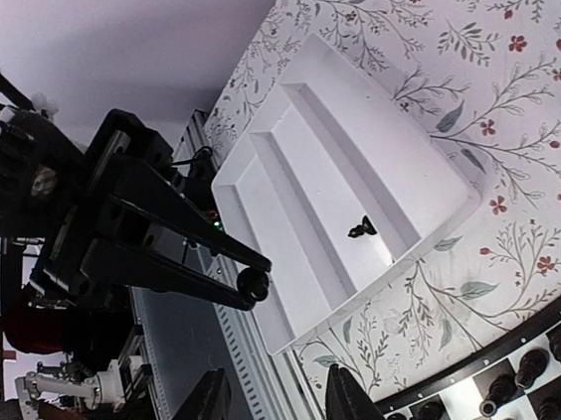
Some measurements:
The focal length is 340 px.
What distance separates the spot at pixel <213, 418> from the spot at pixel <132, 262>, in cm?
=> approximately 8.3 cm
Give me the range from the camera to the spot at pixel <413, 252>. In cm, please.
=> approximately 24.4 cm
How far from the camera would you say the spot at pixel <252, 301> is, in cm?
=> approximately 14.9 cm
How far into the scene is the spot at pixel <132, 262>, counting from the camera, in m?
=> approximately 0.136 m
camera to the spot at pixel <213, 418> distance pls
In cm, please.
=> approximately 7.5 cm
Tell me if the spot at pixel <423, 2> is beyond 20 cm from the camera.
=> yes
